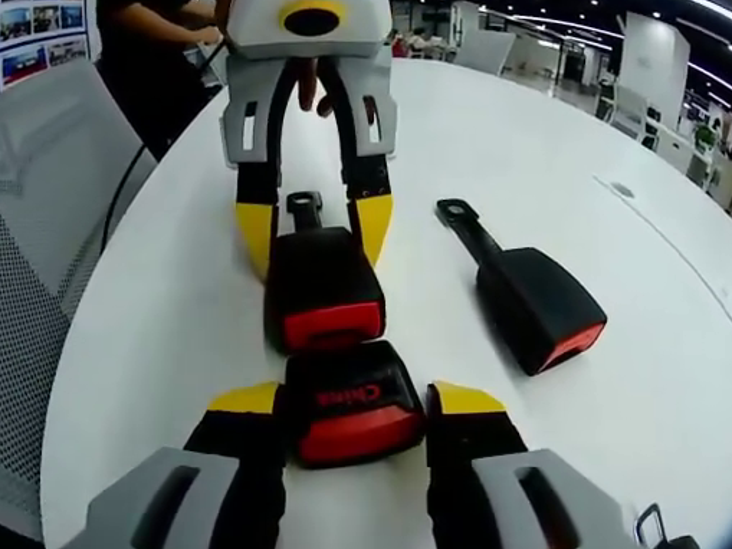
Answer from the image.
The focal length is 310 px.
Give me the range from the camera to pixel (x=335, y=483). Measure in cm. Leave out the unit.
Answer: 10
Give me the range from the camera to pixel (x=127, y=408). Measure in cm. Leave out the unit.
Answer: 11
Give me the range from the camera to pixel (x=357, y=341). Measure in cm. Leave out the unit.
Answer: 14
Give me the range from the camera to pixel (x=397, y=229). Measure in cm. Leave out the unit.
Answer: 23
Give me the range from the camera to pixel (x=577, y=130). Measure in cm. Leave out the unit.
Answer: 53
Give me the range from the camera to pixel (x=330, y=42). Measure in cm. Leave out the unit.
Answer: 11
